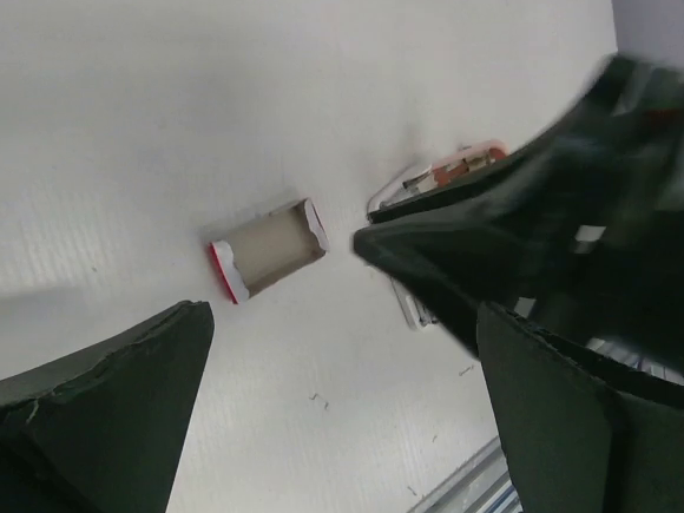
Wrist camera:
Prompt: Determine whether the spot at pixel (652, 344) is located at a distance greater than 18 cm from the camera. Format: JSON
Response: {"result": false}

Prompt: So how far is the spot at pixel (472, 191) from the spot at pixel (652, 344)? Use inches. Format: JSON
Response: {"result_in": 3.1}

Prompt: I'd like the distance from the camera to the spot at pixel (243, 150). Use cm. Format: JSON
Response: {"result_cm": 27.7}

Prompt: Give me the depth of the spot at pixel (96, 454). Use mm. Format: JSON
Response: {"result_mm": 84}

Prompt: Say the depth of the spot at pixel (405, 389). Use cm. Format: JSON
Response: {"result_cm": 36.0}

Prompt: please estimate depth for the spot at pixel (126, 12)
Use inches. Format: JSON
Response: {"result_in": 9.3}

